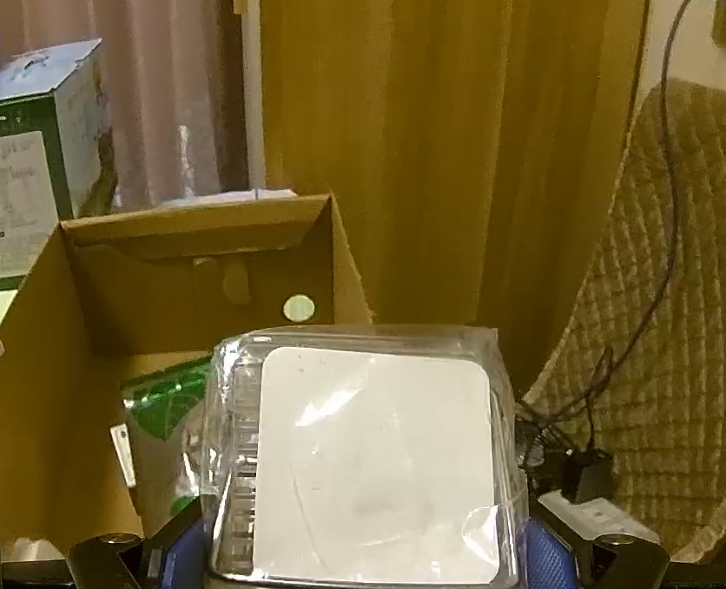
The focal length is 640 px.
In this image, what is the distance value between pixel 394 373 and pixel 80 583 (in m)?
0.080

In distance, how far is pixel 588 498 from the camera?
74.3 centimetres

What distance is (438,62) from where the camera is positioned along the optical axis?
2.467 ft

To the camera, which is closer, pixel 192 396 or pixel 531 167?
pixel 192 396

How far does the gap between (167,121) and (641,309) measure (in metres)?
1.199

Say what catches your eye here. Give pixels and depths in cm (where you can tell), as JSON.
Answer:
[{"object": "green packet", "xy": [164, 400], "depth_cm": 37.5}, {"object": "clear plastic bag", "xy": [368, 465]}]

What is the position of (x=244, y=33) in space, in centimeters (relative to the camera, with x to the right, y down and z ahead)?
(-26.3, -59.0, 136.3)

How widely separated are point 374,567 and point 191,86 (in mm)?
1509

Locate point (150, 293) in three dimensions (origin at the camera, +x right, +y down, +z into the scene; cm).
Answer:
(-16.4, -0.2, 48.7)

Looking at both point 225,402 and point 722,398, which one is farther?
point 722,398

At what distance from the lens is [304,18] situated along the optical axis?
695 millimetres

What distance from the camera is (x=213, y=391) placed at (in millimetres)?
133

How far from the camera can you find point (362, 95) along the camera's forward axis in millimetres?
756

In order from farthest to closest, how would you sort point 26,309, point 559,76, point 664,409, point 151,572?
point 559,76
point 664,409
point 26,309
point 151,572

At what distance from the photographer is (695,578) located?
7.9cm

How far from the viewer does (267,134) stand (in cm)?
76.1

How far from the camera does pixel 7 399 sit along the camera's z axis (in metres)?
0.327

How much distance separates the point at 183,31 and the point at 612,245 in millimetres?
1088
